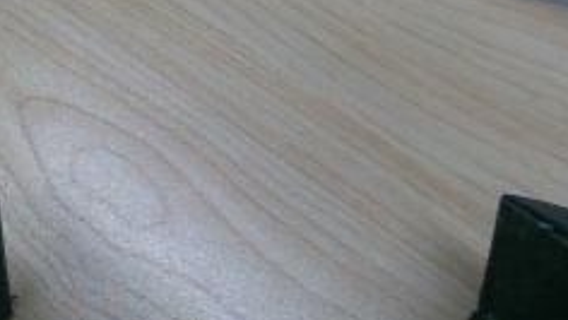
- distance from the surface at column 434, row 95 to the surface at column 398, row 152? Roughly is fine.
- approximately 2 centimeters
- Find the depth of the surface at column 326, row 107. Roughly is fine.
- approximately 12 centimeters
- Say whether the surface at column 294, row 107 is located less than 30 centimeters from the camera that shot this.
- yes
